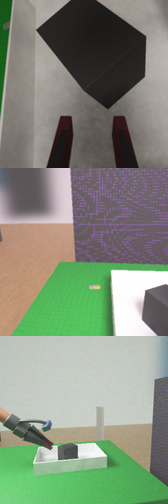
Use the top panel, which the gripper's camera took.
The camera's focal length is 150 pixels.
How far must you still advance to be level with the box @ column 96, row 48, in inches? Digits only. 1.5
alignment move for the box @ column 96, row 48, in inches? 0.1 to the right and 1.4 up
